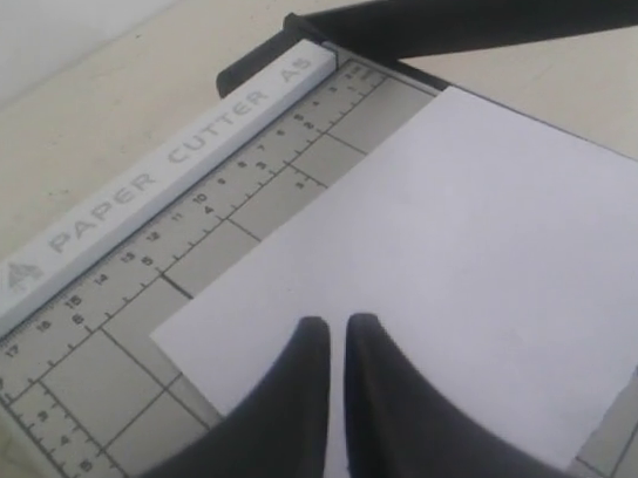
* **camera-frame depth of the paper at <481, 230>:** 6.8 inches
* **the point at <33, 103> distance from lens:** 11.8 inches
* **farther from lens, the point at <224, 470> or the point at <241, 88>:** the point at <241, 88>
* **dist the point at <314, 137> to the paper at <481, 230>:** 2.9 inches
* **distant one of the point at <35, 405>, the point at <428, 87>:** the point at <428, 87>
